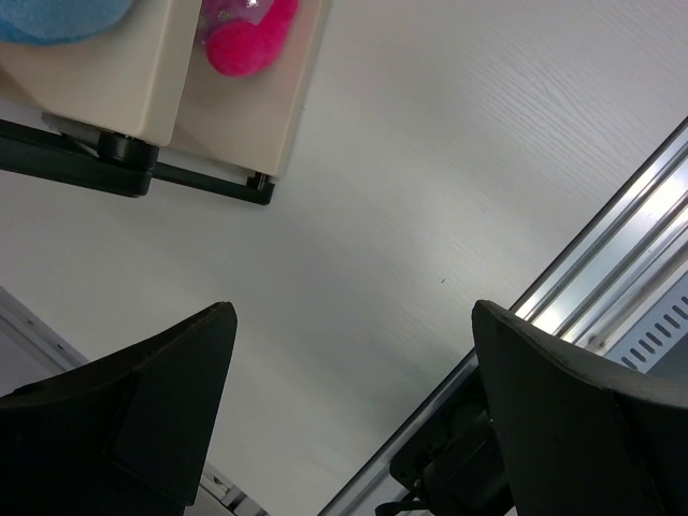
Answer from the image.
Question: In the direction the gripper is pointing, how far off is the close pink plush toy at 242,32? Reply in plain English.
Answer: Looks like 25.0 cm.

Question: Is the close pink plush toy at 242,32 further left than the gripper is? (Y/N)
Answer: Y.

